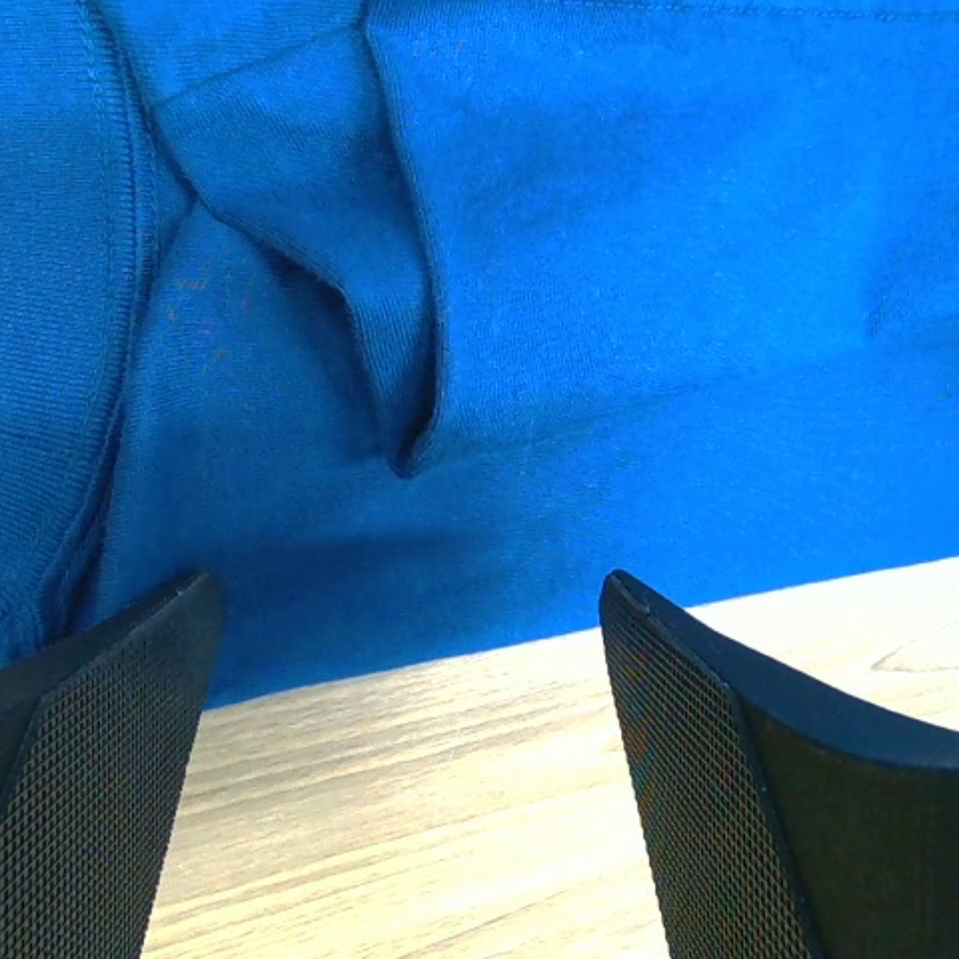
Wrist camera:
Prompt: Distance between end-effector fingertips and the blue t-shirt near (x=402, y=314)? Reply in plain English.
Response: Distance from the claw tips to the blue t-shirt is estimated at 5.2 centimetres.

